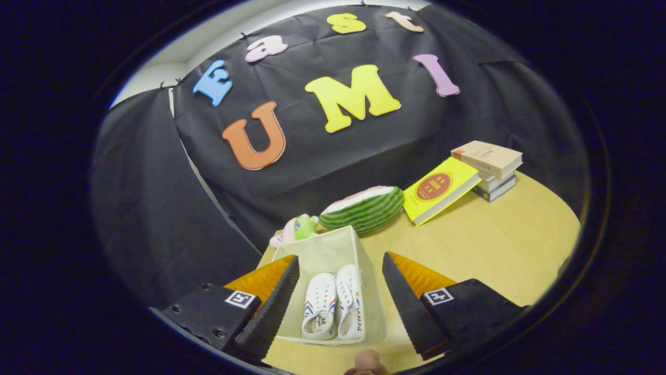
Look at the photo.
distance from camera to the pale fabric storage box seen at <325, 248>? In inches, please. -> About 13.2 in.
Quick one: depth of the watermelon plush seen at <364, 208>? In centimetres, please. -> It's about 45.3 cm away.
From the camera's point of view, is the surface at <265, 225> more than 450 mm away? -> yes
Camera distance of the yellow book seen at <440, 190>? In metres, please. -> 0.438 m or so.
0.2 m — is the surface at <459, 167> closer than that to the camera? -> no
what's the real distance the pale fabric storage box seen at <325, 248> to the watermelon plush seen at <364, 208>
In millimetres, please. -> About 176 mm apart.
